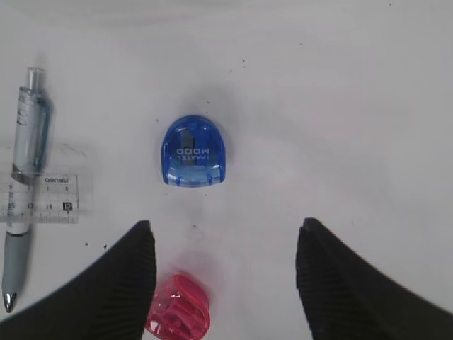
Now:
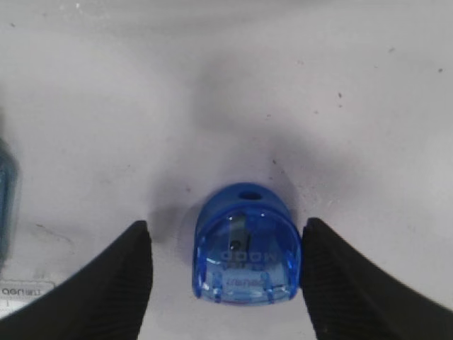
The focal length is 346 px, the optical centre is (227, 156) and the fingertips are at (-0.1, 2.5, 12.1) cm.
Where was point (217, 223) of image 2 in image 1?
[173, 133]
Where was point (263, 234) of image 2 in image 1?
[201, 137]
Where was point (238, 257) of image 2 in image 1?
[187, 152]
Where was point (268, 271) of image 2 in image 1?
[206, 163]
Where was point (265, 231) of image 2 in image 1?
[202, 135]
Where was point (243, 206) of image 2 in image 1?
[187, 121]
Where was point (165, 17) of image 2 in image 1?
out of view
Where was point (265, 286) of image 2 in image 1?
[206, 175]
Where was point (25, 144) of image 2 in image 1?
[57, 91]
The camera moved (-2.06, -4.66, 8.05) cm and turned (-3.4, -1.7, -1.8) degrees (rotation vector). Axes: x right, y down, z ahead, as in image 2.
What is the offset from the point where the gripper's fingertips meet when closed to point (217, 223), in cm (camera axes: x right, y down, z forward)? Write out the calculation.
Same point in image 1: (173, 133)
Lens distortion: small
Corrected for the turn = (173, 133) rotated by (3.4, 1.7, 1.8) degrees = (184, 111)
Shift in y = 111 - 223 = -112 px
Pixels from centre = 111 - 156 = -45 px
Depth = (focal length · move down - pixels from centre · move ahead) / shift = (346 · (-4.66) - (-45) · 8.05) / (-112) = (-1612.36 - (-362.25)) / (-112) = -1250.11 / (-112) = 11.2 cm
Right of the camera = (x - centre x) · depth / focal length = (217 - 227) · 11.2 / 346 = -0.3 cm
Down from the camera = (y - centre y) · depth / focal length = (223 - 156) · 11.2 / 346 = 2.2 cm
From the fingertips = (right, down, depth) - fingertips = (-0.3, 2.2, 11.2) - (-0.1, 2.5, 12.1) = (-0.2, -0.3, -0.9) cm
Between the fingers? yes
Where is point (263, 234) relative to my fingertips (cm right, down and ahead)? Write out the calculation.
Same point in image 1: (201, 137)
Lens distortion: small
Corrected for the turn = (201, 137) rotated by (3.4, 1.7, 1.8) degrees = (212, 116)
Shift in y = 116 - 234 = -118 px
Pixels from centre = 116 - 156 = -40 px
Depth = (focal length · move down - pixels from centre · move ahead) / shift = (346 · (-4.66) - (-40) · 8.05) / (-118) = (-1612.36 - (-322)) / (-118) = -1290.36 / (-118) = 10.9 cm
Right of the camera = (x - centre x) · depth / focal length = (263 - 227) · 10.9 / 346 = 1.1 cm
Down from the camera = (y - centre y) · depth / focal length = (234 - 156) · 10.9 / 346 = 2.5 cm
From the fingertips = (right, down, depth) - fingertips = (1.1, 2.5, 10.9) - (-0.1, 2.5, 12.1) = (1.2, 0.0, -1.2) cm
Between the fingers? yes
